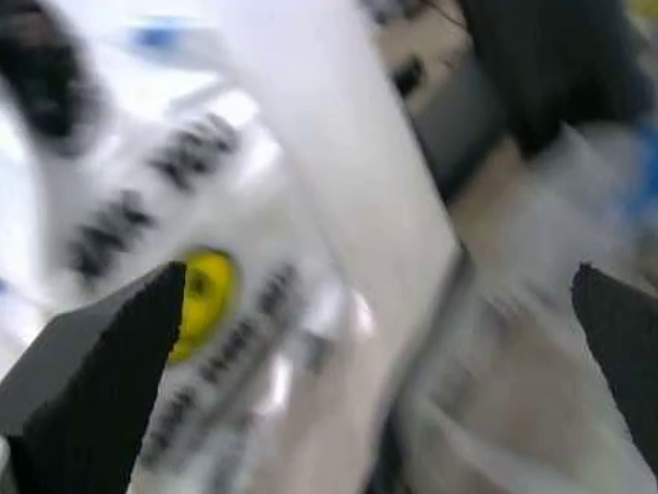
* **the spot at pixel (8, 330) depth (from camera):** 40 cm.
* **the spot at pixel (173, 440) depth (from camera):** 46 cm.
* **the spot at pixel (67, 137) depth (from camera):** 44 cm.
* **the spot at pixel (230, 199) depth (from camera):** 51 cm.
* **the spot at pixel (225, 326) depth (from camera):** 50 cm.
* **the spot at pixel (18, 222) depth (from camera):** 36 cm.
